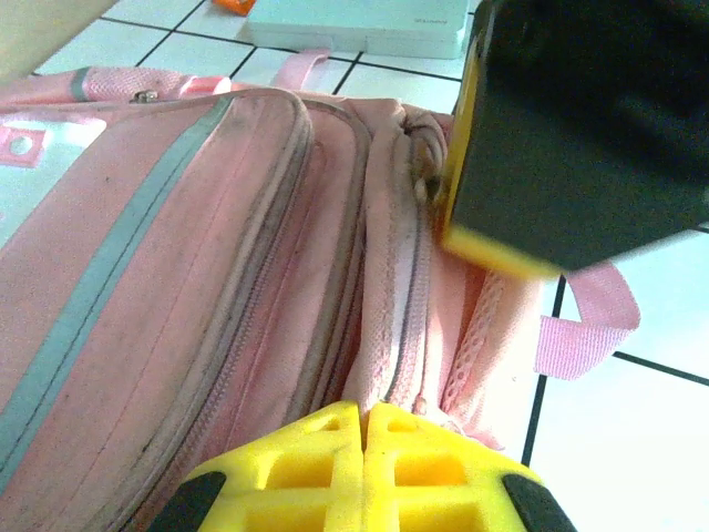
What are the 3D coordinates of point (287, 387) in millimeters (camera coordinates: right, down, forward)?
(-19, 35, 128)

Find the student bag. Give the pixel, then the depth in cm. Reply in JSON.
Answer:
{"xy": [165, 256], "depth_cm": 16.7}

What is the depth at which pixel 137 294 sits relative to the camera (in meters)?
0.162

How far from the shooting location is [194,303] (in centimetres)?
15.2

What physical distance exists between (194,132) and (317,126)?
0.189ft

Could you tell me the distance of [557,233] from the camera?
9.8cm

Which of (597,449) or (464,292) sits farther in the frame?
(597,449)

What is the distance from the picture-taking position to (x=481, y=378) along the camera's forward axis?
0.405ft

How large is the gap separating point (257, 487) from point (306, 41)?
0.410m

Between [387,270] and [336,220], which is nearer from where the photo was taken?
[387,270]

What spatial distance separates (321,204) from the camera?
167 millimetres

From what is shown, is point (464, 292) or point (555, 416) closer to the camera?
point (464, 292)

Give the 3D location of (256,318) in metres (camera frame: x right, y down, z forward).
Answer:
(-0.032, 0.017, 0.148)

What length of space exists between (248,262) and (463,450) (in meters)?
0.105

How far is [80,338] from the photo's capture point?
0.158m

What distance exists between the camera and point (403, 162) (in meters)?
0.141

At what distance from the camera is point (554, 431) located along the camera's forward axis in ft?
0.704

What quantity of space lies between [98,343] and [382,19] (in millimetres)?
347
